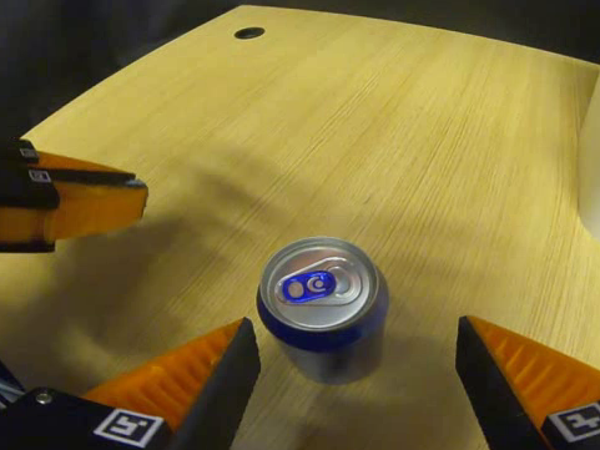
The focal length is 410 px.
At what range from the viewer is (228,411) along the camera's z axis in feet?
0.393

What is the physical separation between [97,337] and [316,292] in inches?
7.59

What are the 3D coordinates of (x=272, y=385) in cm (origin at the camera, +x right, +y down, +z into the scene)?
(-1.9, 11.1, 22.3)

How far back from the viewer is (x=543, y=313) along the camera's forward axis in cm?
22.1

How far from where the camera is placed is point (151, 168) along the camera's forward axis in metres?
0.368

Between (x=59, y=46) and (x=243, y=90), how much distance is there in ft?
1.702

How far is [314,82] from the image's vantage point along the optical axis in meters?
0.445

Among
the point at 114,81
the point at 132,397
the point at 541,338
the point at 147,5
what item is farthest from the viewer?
the point at 147,5

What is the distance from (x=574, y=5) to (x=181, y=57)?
0.582 meters

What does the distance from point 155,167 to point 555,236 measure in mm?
359

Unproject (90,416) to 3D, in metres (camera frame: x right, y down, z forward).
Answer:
(-0.055, 0.059, 0.082)

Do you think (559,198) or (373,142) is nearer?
(559,198)

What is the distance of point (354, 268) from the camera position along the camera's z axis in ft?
0.518

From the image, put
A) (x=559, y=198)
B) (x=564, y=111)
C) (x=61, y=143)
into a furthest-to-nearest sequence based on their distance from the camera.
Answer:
1. (x=61, y=143)
2. (x=564, y=111)
3. (x=559, y=198)

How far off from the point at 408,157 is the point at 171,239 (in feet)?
0.710

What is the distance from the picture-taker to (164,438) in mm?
83

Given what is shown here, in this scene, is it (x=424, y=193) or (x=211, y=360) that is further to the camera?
(x=424, y=193)

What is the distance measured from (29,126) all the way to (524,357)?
1.049m

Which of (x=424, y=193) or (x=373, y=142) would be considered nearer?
(x=424, y=193)

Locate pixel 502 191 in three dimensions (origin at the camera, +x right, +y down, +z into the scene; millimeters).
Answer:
(164, -27, 296)

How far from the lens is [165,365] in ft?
0.404

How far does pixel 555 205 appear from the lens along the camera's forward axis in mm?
276

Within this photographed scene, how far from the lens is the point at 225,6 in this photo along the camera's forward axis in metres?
0.644
